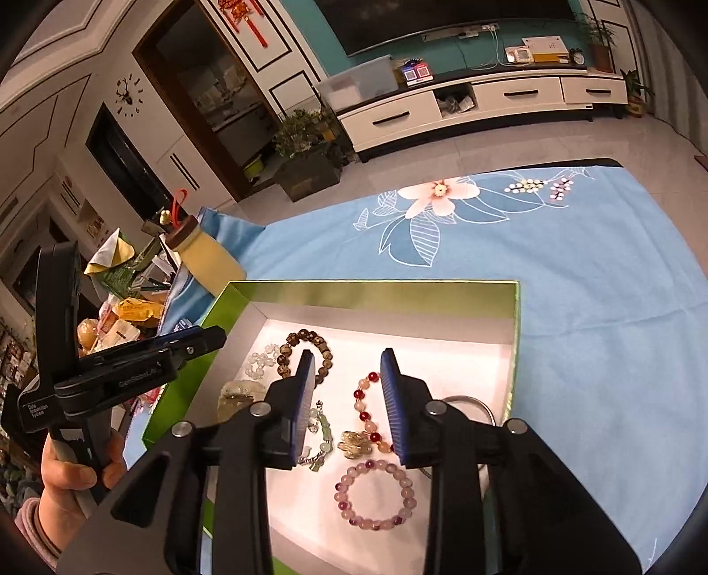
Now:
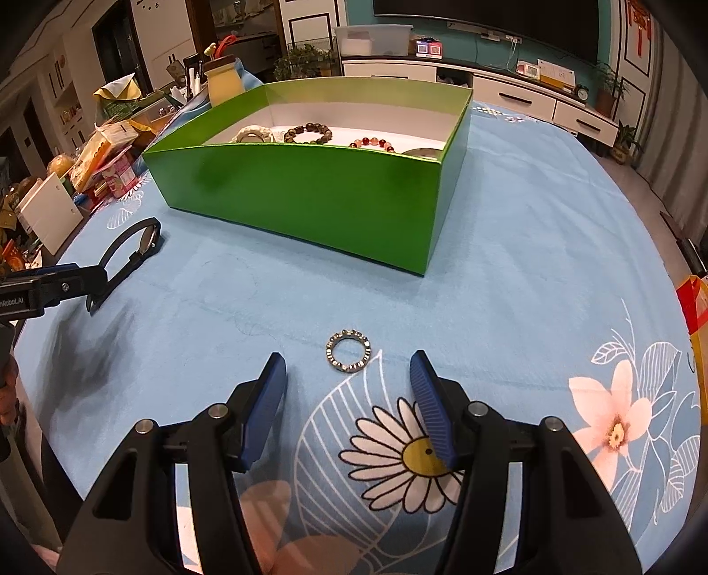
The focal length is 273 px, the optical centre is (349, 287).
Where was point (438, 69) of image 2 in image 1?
[435, 91]
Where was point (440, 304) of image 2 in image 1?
out of view
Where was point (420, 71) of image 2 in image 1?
[419, 101]
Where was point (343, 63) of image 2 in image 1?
[340, 118]
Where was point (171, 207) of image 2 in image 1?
hidden
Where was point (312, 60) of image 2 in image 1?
[308, 124]
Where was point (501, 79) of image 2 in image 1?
[501, 78]
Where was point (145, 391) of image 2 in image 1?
out of view
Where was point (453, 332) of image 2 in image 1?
out of view
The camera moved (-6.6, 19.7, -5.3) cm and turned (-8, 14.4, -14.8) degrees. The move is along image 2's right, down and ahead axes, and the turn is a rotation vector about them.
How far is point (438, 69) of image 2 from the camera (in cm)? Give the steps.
Same point in image 1: (435, 91)
Lens distortion: too large to triangulate
Depth ≈ 125.1 cm
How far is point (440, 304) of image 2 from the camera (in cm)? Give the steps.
Same point in image 1: out of view, so can't triangulate
Depth ≈ 14.6 cm
